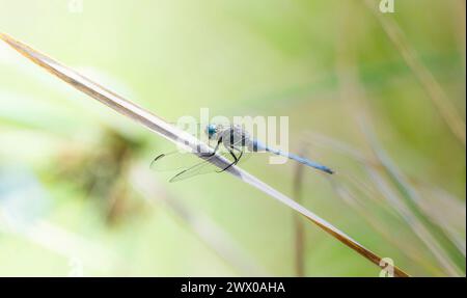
The dragonfly near (229, 151) and the point at (111, 66): distance? Report lengths in cm. A rough figure will do. Leave out the unit. -> 6
Say which is more distant from the camera: the point at (111, 66) or the dragonfly near (229, 151). -> point at (111, 66)
What's the range from the camera to the point at (283, 112)? Report lengths in cm. A rough figure will do. Leave out the unit. -> 25
